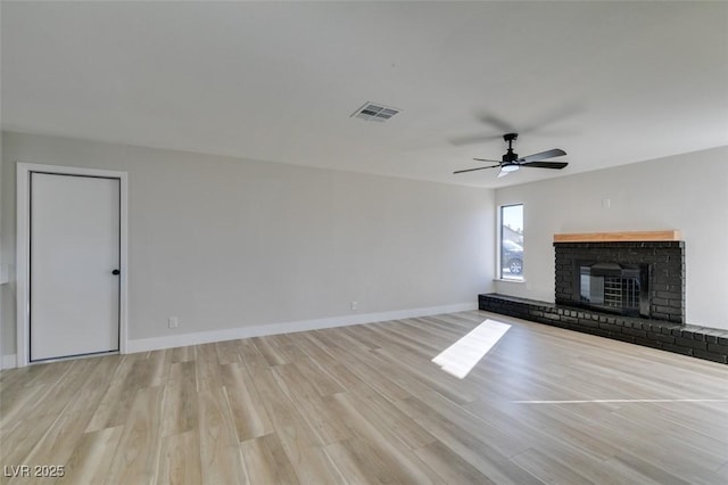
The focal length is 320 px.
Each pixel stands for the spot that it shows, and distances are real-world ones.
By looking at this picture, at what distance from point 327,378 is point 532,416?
1779mm

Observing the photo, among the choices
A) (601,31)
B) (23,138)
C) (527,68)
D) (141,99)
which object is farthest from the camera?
(23,138)

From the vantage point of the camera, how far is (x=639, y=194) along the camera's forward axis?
4609 mm

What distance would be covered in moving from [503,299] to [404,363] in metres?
3.31

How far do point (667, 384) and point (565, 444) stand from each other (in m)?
1.77

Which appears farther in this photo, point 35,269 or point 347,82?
point 35,269

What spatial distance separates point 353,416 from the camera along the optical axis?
2408 mm

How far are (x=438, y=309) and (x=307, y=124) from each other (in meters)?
4.22

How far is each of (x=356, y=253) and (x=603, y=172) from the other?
161 inches

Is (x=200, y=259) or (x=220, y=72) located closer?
(x=220, y=72)

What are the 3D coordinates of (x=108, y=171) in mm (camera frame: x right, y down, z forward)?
(-3014, -839, 3754)

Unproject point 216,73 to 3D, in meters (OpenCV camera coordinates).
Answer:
(-1.05, -1.21, 2.27)

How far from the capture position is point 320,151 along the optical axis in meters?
4.16

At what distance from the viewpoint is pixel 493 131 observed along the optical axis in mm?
3410

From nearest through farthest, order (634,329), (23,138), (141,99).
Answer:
(141,99)
(23,138)
(634,329)

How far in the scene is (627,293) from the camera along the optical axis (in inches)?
184

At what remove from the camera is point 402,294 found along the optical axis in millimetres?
5699

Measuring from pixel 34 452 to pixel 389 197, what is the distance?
15.9 feet

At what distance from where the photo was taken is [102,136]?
3.54 metres

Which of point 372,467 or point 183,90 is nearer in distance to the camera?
point 372,467

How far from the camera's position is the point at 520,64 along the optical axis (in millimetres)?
2152

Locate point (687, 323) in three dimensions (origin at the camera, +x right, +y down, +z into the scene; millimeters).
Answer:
(4189, 1053, 4117)

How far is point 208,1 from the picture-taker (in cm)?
160
